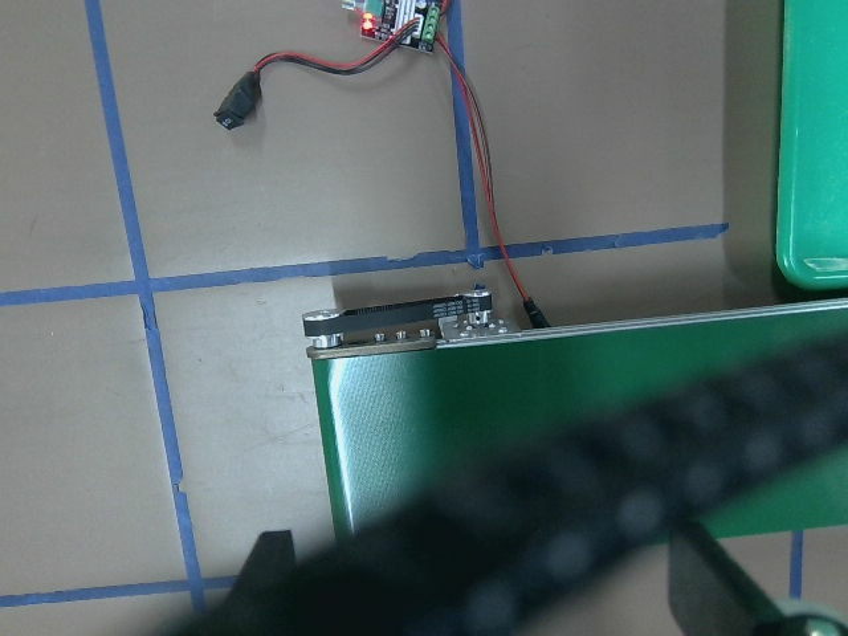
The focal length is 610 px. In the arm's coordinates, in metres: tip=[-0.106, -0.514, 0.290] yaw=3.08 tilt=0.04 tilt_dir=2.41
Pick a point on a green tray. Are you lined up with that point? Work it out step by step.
Green tray: at (814, 135)
Spot straight below the gripper: (438, 363)
Offset right in the picture ≈ 0.269 m
Offset up in the picture ≈ 0.144 m
Picture right, in the arm's axes = (cos(yaw), sin(yaw)) = (cos(3.08), sin(3.08)) = (-0.998, 0.062)
Picture up, in the arm's axes = (-sin(yaw), cos(yaw)) = (-0.062, -0.998)
Move = offset right * picture right + offset up * picture up = 0.269 * (-0.998, 0.062) + 0.144 * (-0.062, -0.998) = (-0.277, -0.127) m
Goal = tip + move = (-0.106, -0.514) + (-0.277, -0.127) = (-0.383, -0.641) m
Length of the move = sqrt((-0.277)^2 + (-0.127)^2) = 0.305 m
Lined up (within 0.02 m)? 0.305 >= 0.02, so no
